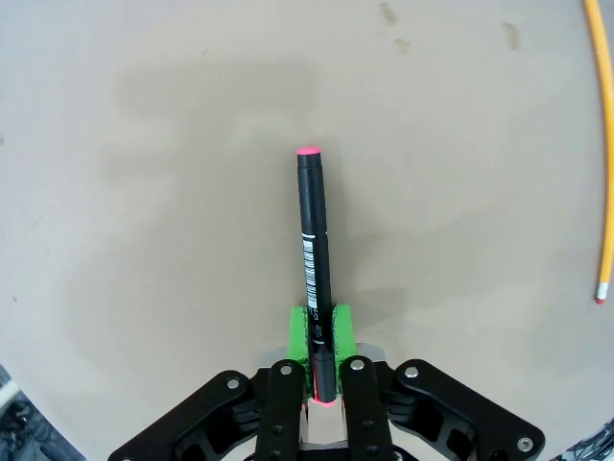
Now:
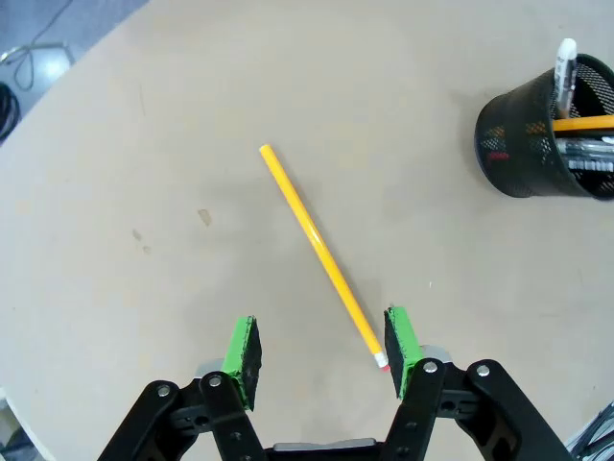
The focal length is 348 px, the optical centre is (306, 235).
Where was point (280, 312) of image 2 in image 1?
[553, 208]
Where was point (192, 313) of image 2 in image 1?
[443, 179]
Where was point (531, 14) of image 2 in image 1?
out of view
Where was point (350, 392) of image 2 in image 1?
[561, 326]
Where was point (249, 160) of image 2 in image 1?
[567, 0]
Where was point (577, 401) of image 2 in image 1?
out of view
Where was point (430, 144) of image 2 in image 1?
out of view
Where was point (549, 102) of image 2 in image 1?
out of view
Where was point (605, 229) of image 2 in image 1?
out of view
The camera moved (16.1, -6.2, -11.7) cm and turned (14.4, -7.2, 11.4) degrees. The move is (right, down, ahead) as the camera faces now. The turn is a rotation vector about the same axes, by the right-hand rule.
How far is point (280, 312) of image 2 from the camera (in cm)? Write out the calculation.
Match in image 1: (553, 208)
Lens distortion: too large to triangulate
Depth by eye: about 24.9 cm
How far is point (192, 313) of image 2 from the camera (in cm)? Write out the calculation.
Match in image 1: (443, 179)
Lens distortion: too large to triangulate
Depth by eye: about 25.2 cm
